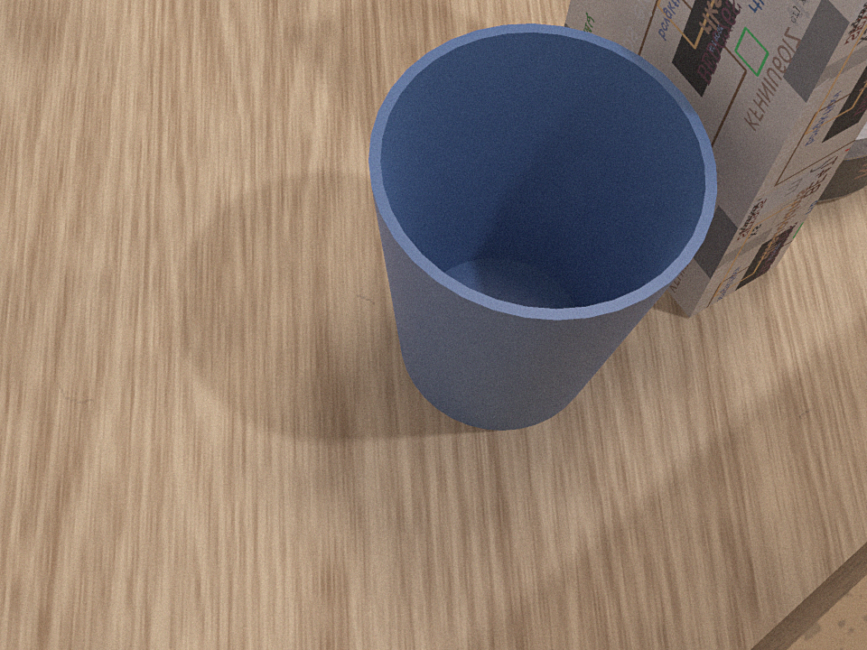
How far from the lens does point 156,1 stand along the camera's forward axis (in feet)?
1.604

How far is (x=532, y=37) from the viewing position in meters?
0.365

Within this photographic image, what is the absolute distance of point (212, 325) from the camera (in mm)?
433

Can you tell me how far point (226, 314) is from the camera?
1.427 feet

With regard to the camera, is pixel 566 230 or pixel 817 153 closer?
pixel 817 153

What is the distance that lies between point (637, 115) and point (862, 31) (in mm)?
70

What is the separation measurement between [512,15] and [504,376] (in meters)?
0.182

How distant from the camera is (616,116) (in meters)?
0.378

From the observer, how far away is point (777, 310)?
1.479 feet

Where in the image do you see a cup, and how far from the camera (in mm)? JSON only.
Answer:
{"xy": [531, 213], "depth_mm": 426}

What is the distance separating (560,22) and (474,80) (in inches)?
5.40

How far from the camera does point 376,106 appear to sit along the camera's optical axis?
476mm

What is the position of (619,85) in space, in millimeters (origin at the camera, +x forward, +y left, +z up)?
(370, -51, 66)

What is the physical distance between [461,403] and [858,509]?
129 millimetres

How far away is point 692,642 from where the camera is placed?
39.8 cm

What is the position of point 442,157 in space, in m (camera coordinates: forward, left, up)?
(0.393, -0.003, 0.049)

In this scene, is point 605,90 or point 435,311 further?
point 605,90

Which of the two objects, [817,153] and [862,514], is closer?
[817,153]
